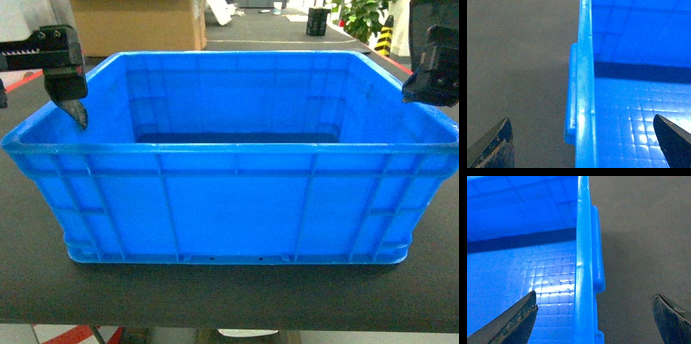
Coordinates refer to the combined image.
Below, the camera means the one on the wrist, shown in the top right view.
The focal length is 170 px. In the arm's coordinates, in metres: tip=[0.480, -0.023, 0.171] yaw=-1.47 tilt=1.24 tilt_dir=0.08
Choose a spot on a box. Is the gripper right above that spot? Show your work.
Box: pixel (640, 63)
Spot straight below the gripper: (579, 138)
Offset right in the picture ≈ 0.155 m
Offset up in the picture ≈ 0.224 m
Picture right, in the arm's axes = (cos(yaw), sin(yaw)) = (cos(-1.47), sin(-1.47)) = (0.101, -0.995)
Picture up, in the arm's axes = (-sin(yaw), cos(yaw)) = (0.995, 0.101)
Move = offset right · picture right + offset up · picture up = 0.155 · (0.101, -0.995) + 0.224 · (0.995, 0.101) = (0.239, -0.132) m
New position = tip + move = (0.480, -0.023) + (0.239, -0.132) = (0.719, -0.155) m
Distance to move = √(0.239² + (-0.132)²) = 0.273 m
Lined up (within 0.02 m)? 0.273 ≥ 0.02, so no
